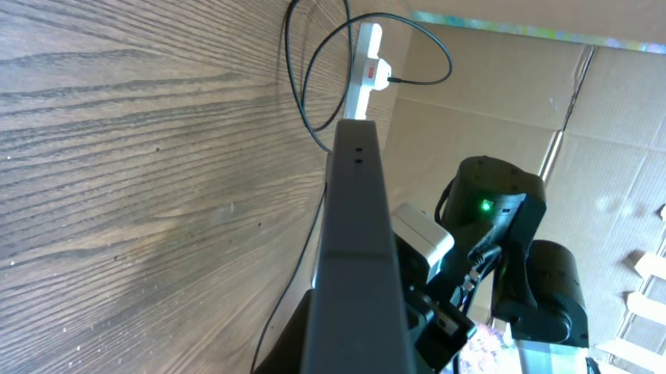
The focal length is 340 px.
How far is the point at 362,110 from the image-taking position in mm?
621

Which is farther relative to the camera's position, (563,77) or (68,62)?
(563,77)

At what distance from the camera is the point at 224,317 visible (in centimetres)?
40.7

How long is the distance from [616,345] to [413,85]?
0.91 m

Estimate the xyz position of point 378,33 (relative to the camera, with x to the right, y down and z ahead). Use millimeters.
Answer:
(76, -264, 577)

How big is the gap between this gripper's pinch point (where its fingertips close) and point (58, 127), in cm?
18.6

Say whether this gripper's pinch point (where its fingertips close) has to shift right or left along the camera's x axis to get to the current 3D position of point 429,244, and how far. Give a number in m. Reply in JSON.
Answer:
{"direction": "right", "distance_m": 0.058}

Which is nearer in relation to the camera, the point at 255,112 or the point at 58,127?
the point at 58,127

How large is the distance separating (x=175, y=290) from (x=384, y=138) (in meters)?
0.79

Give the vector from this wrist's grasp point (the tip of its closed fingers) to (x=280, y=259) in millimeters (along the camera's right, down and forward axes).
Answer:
(-81, 76, 424)

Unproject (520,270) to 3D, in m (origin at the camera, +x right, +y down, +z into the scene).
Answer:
(0.159, 0.070, 0.286)

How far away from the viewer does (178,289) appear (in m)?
0.32

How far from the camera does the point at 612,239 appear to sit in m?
0.88

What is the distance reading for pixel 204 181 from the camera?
0.31 metres

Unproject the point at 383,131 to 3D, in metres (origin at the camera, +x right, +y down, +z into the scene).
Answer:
(0.140, -0.160, 0.961)

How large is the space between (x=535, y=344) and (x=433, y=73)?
81.3cm

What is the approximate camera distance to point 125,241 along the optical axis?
0.801 feet

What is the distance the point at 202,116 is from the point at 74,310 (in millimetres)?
165

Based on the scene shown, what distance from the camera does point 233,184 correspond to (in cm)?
35.1

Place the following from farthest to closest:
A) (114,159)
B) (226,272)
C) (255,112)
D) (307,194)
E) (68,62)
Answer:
(307,194) > (226,272) > (255,112) > (114,159) > (68,62)

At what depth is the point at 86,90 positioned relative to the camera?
7.56 inches

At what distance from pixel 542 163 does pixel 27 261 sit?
1030mm

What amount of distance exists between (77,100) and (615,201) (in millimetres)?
1099

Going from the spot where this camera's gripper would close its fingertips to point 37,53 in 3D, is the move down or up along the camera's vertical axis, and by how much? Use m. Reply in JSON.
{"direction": "up", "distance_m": 0.100}

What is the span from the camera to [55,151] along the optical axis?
0.19 m

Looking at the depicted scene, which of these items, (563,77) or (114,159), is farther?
(563,77)

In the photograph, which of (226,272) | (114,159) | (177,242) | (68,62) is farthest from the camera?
(226,272)
